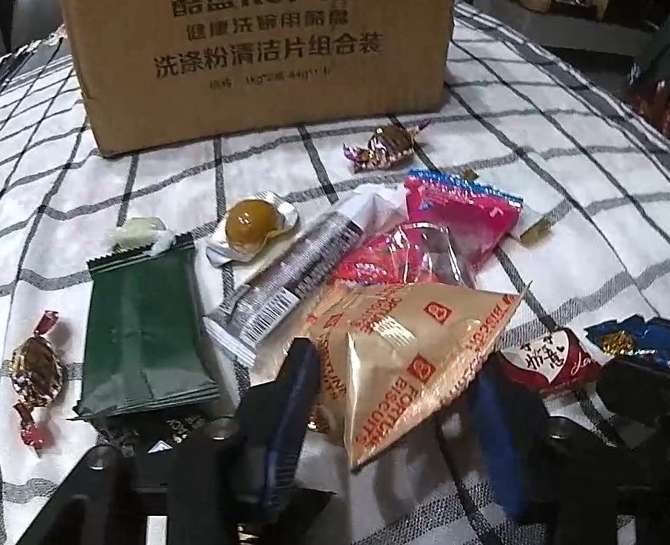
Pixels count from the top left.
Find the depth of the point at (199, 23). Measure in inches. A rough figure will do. 8 in.
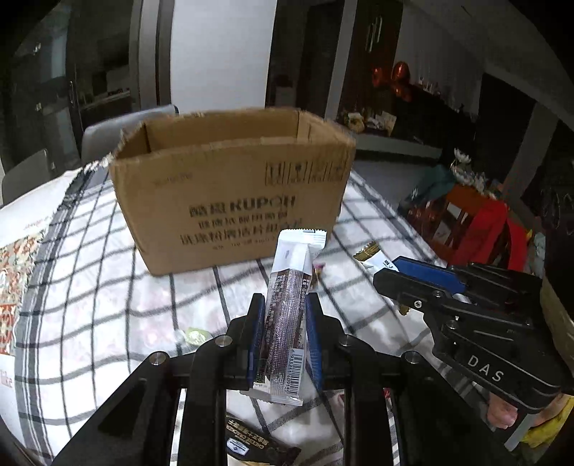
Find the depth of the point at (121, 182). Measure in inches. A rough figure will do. 6 in.
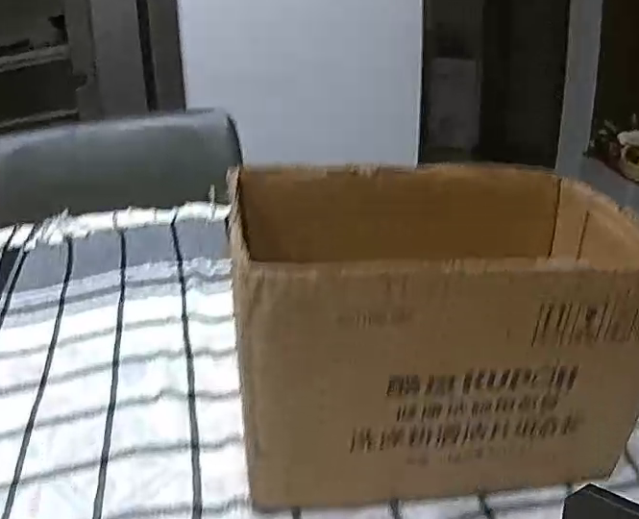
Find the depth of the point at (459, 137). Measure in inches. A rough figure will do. 143 in.
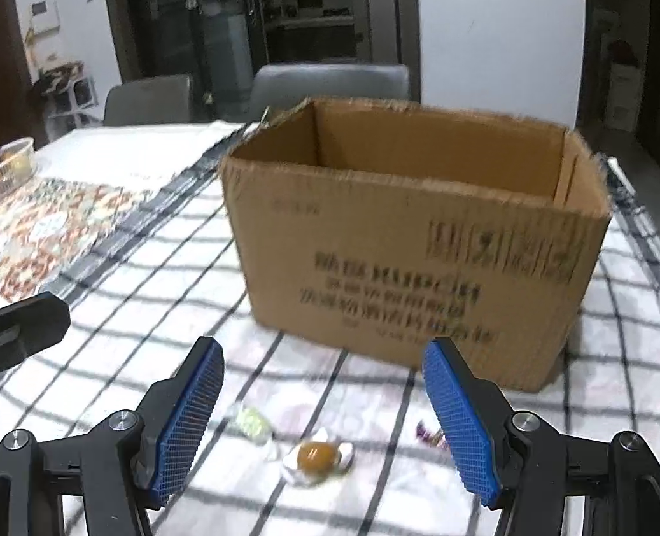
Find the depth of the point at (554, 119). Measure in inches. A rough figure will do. 46 in.
